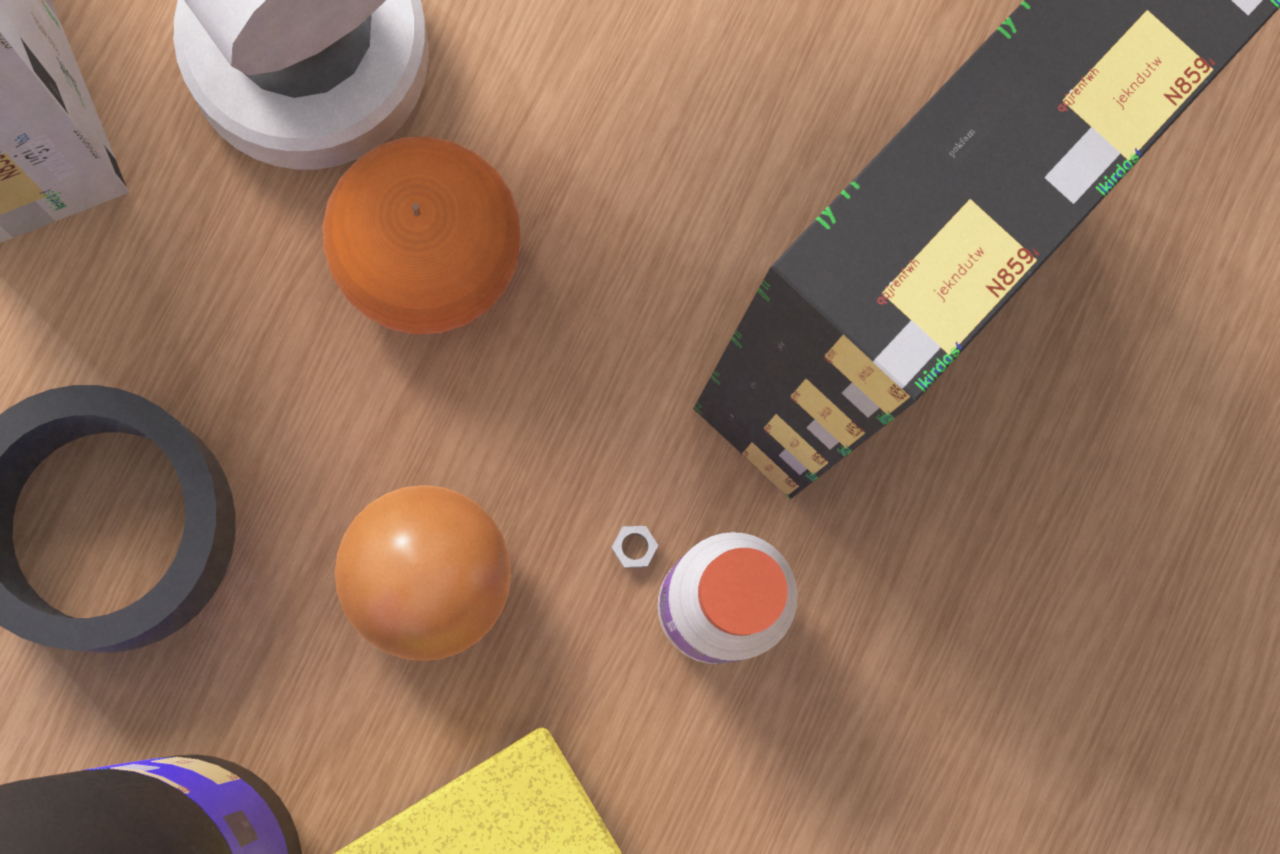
Estimate the distance from the camera to the nut seen at (645, 536). Reply in plain English.
The depth is 77 centimetres.
Estimate the distance from the camera to the ball seen at (423, 573). Reply in plain English.
The depth is 71 centimetres.
Estimate the distance from the camera to the box seen at (958, 219). Reply in plain English.
The depth is 53 centimetres.
Estimate the distance from the camera to the spot at (461, 840). Reply in plain English.
The depth is 72 centimetres.
Estimate the distance from the camera to the spot at (1158, 143). Reply in plain English.
The depth is 81 centimetres.
Estimate the distance from the camera to the spot at (932, 551). Reply in plain English.
The depth is 79 centimetres.
From the camera's viewpoint, is the spot at (781, 536) closer in than the spot at (930, 125)?
no
Can you tell if the spot at (10, 180) is more than 100 centimetres away from the camera?
no
